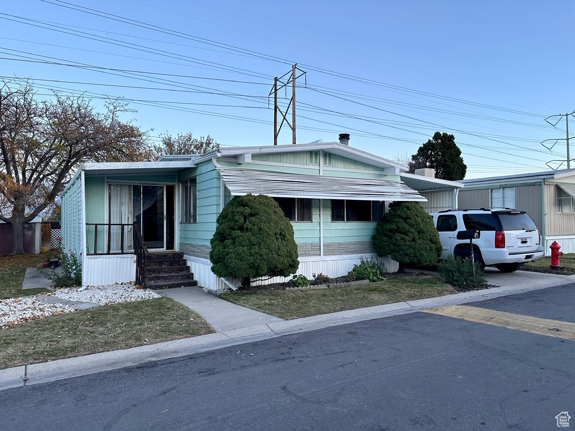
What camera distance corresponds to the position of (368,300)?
29.6 ft

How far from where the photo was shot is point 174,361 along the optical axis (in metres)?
5.50

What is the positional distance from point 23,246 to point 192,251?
17.2 metres

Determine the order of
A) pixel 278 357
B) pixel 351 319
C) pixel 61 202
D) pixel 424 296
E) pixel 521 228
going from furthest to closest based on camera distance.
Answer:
pixel 61 202 → pixel 521 228 → pixel 424 296 → pixel 351 319 → pixel 278 357

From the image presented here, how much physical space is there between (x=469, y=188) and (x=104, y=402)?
1790 centimetres

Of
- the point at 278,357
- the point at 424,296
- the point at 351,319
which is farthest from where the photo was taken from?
the point at 424,296

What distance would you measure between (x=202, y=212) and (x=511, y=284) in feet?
26.8

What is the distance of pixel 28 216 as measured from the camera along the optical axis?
2320 cm

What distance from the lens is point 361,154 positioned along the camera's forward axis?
12305 mm

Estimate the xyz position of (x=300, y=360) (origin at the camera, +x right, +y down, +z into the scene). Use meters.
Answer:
(0.16, 1.83, 5.37)

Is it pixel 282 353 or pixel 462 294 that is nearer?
pixel 282 353

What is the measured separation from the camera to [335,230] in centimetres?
1216

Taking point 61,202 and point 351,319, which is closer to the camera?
point 351,319

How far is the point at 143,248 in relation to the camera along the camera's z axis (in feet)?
35.2

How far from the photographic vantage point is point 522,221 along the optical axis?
1163 centimetres

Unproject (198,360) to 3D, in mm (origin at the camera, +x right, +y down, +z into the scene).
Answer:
(-1151, 1879, 5527)

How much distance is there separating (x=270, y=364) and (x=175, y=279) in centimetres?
646

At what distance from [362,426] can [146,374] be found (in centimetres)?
271

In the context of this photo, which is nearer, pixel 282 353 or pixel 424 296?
pixel 282 353

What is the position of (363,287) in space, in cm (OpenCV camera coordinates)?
(187, 176, 1048)

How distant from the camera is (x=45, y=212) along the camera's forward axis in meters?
26.1

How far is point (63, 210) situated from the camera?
1942 cm

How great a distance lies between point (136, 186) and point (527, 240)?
1098 centimetres
